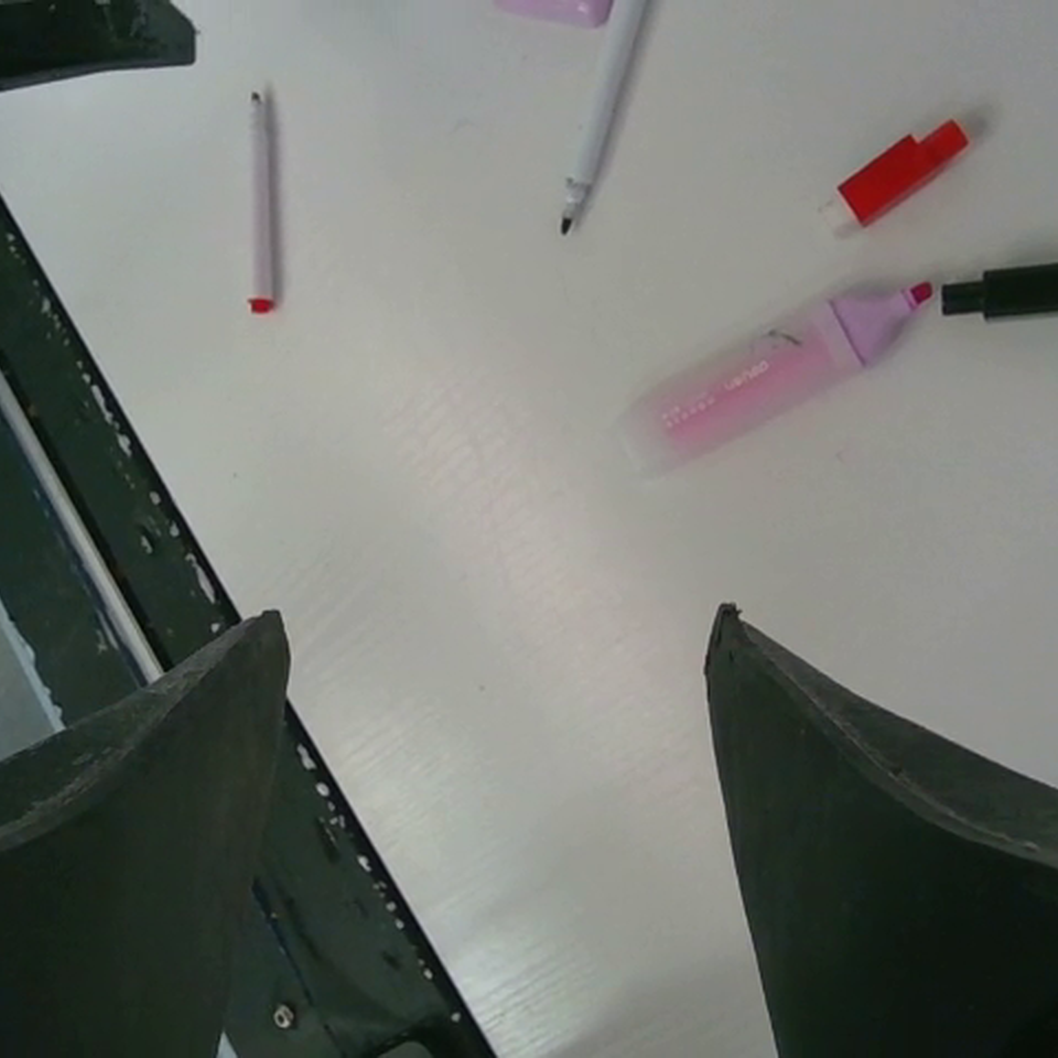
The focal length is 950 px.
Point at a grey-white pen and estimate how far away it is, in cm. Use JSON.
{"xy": [605, 93], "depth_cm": 30.4}
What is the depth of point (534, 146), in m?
0.323
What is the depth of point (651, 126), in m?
0.303
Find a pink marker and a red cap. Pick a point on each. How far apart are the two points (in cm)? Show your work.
Pink marker: pixel (832, 340), depth ≈ 27.2 cm
Red cap: pixel (898, 175), depth ≈ 26.2 cm
Gap across the image ≈ 4.6 cm
Depth gap = 27.2 - 26.2 = 1.0 cm
Distance = √(gap across the image² + depth gap²) = √(4.6² + 1.0²) = 4.7 cm
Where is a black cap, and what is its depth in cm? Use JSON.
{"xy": [1021, 292], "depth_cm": 25.0}
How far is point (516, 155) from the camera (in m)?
0.326
